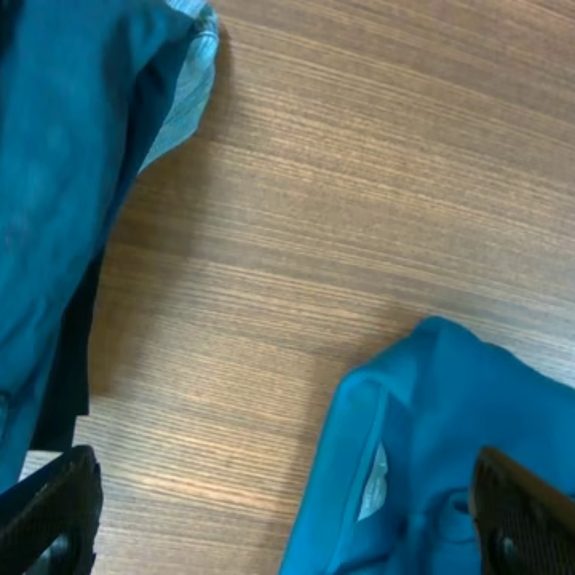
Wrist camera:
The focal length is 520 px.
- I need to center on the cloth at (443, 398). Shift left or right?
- right
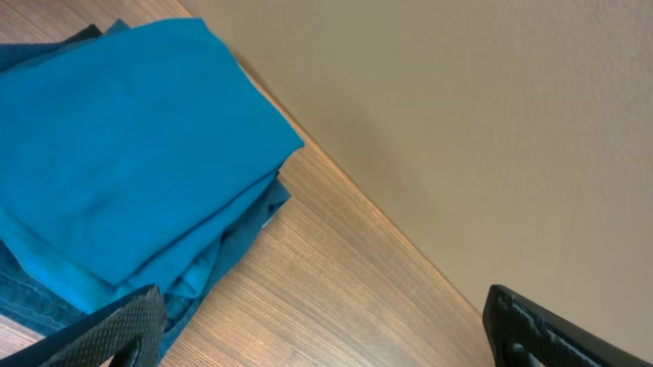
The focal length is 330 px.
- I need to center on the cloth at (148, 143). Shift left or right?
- left
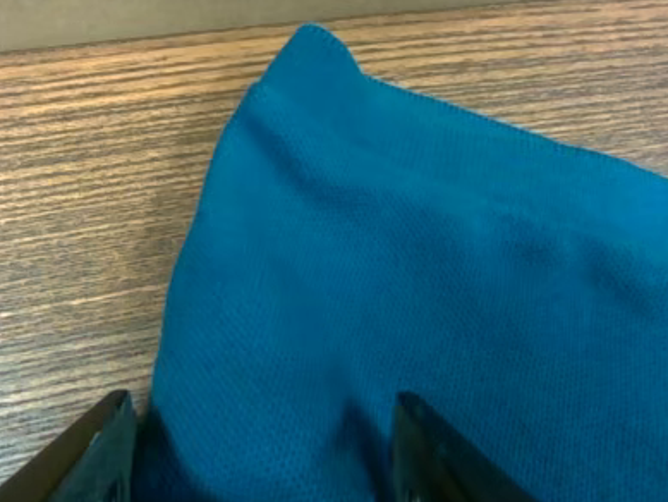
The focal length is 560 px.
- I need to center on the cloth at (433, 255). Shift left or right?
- right
